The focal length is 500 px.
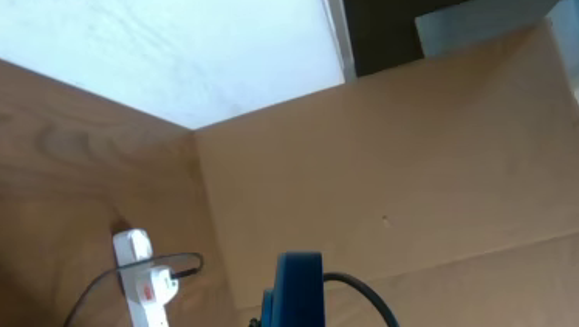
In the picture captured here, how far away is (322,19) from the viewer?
0.69 m

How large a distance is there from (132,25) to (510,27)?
0.81 meters

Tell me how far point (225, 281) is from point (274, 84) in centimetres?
42.7

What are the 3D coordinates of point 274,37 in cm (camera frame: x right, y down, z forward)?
(-2.1, -17.4, 71.0)

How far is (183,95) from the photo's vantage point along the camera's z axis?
87.0 cm

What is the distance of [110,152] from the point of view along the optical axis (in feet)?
2.44

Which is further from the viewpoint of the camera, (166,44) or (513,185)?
(513,185)

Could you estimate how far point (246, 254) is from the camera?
1.06m

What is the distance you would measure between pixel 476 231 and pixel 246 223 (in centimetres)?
46.3

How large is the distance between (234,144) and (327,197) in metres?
0.23

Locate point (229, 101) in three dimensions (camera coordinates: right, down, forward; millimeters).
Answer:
(-115, -119, 976)

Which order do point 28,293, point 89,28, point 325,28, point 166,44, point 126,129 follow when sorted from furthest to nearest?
point 126,129 > point 325,28 > point 166,44 > point 89,28 > point 28,293

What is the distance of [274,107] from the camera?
1074mm

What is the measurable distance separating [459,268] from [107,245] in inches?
25.84

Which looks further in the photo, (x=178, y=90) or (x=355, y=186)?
(x=355, y=186)

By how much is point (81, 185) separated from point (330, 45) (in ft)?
1.40

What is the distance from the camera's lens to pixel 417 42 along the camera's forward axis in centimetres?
104.1

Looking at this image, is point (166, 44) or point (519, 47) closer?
point (166, 44)

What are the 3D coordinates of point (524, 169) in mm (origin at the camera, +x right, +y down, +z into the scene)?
(447, 12, 955)

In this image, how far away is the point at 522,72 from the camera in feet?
3.17

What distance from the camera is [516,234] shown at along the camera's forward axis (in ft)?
3.12

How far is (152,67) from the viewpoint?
702 millimetres

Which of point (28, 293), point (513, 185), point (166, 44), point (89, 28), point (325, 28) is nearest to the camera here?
point (28, 293)
